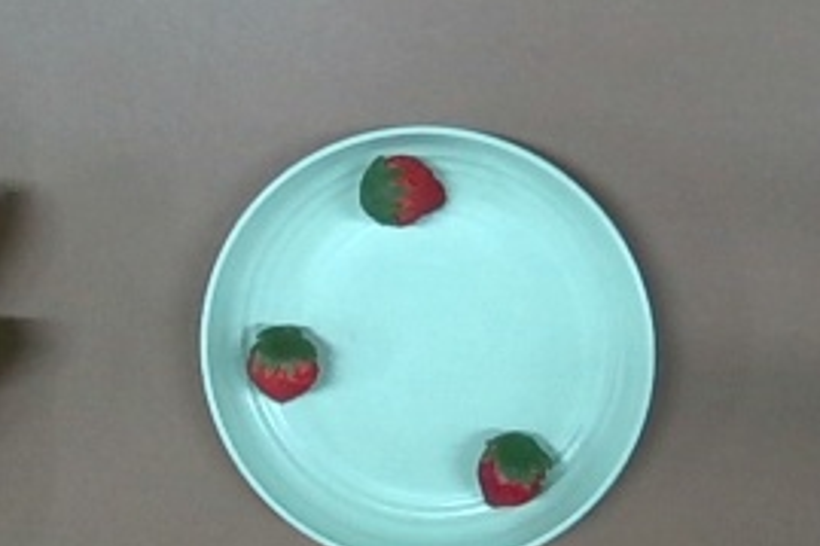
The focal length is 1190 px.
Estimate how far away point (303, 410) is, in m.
0.544
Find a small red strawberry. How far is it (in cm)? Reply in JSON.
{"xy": [403, 190], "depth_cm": 50.1}
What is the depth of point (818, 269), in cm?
51.8
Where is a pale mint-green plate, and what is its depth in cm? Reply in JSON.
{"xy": [489, 318], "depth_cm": 53.2}
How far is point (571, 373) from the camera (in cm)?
53.1
